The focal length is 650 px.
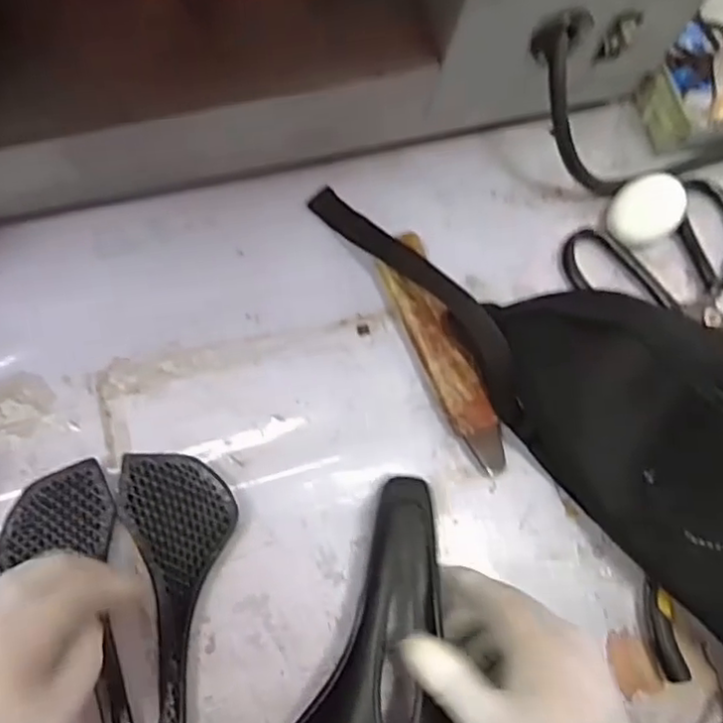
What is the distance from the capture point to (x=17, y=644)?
0.931ft

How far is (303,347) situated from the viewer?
1.593 ft

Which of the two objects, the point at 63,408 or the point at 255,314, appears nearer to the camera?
the point at 63,408

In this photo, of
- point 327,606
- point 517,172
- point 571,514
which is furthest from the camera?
point 517,172

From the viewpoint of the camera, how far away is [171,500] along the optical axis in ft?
1.38

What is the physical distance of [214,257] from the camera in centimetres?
49.8

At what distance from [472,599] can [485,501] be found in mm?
89

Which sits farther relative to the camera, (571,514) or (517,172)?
(517,172)

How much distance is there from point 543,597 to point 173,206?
0.40 metres

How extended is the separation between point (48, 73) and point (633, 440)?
0.46 meters

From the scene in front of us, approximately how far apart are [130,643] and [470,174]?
17.02 inches

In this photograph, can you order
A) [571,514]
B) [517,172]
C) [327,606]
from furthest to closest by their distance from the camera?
1. [517,172]
2. [571,514]
3. [327,606]

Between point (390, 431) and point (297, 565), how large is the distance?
0.377ft

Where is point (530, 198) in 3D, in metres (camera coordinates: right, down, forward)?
(0.130, -0.125, 0.550)

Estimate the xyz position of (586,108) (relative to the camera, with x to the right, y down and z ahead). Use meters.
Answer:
(0.183, -0.205, 0.593)

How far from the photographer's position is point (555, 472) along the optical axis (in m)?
0.46

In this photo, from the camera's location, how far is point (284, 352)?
481 mm

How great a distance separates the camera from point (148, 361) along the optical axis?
1.521 ft

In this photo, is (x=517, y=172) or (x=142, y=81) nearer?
(x=142, y=81)

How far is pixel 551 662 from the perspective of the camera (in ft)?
1.14

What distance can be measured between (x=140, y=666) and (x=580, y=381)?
347 millimetres

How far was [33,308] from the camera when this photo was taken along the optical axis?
46.6cm

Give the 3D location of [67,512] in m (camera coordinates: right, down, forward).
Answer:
(-0.197, 0.101, 0.409)
